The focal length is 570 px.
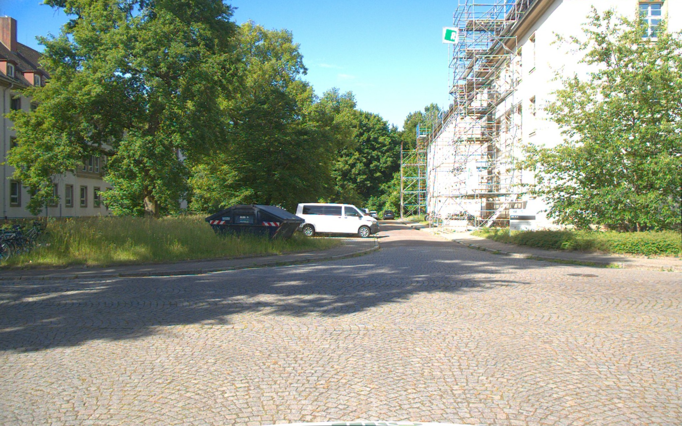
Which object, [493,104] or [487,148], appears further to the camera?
[487,148]

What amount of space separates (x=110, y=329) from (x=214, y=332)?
149cm

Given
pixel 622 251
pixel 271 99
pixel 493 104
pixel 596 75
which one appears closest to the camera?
pixel 622 251

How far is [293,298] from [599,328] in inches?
190

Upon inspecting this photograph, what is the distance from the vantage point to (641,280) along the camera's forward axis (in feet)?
40.6

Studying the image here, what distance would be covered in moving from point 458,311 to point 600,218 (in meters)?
16.4

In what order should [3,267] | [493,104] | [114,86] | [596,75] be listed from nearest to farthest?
[3,267], [596,75], [114,86], [493,104]

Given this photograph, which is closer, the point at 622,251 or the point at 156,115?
the point at 622,251

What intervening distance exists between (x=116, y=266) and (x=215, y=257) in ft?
10.1

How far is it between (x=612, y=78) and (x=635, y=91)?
1.18 m

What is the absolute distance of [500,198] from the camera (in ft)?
136

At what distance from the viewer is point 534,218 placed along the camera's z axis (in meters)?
28.1

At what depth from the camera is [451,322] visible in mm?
7803

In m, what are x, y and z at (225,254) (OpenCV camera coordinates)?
(-3.96, 1.40, 18.76)

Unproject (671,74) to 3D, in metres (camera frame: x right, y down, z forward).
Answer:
(11.44, -4.53, 20.19)

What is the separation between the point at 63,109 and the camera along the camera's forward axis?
34864mm

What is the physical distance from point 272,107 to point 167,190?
16966 mm

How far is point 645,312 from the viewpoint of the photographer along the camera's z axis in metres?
8.68

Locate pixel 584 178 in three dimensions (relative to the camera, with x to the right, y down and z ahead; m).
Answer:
(9.31, -1.15, 22.47)

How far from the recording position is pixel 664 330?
23.9ft

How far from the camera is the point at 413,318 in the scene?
8059mm

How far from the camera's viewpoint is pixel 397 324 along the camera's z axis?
770 centimetres

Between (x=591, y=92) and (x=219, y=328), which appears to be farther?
(x=591, y=92)
